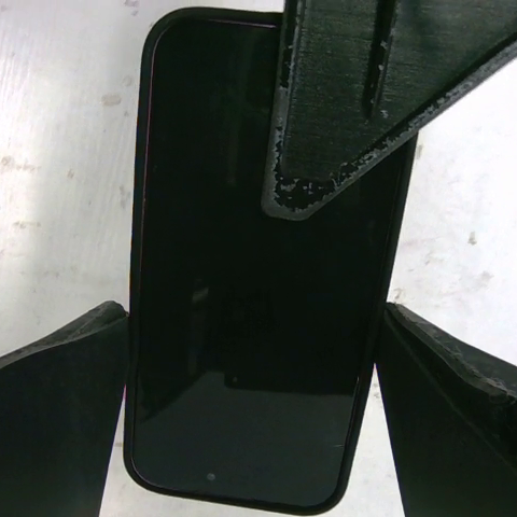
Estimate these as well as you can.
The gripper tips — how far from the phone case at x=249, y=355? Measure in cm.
1.5 cm

